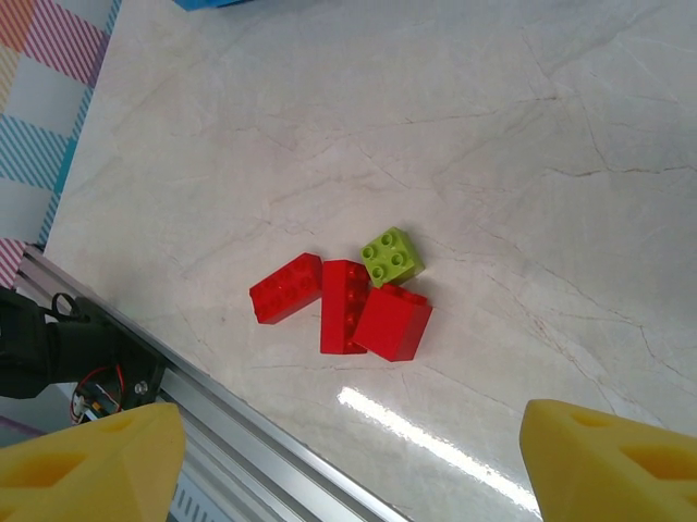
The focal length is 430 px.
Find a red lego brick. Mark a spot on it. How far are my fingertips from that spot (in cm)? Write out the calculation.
Where the fingertips would meet: pixel (350, 423), depth ≈ 9.3 cm
Red lego brick: pixel (294, 285), depth ≈ 32.8 cm
Forward = object depth - fingertip depth = 32.8 - 9.3 = 23.5 cm
Right of the fingertips ≈ -3.9 cm
Down from the fingertips ≈ -1.8 cm
Distance = √(forward² + right² + down²) = √(23.5² + (-3.9)² + (-1.8)²) = 23.9 cm
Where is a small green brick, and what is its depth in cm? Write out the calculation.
Position in the image: (390, 258)
Edges: (377, 237), (403, 282)
Span in pixels = √((403 - 377)² + (282 - 237)²) = 52 px
Actual span ≈ 3.5 cm
Depth = focal length · actual span / span in pixels = 430 · 3.5 / 52 = 28.9 cm
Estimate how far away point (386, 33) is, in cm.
34.1
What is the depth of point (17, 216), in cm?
64.0
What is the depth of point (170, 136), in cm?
48.7
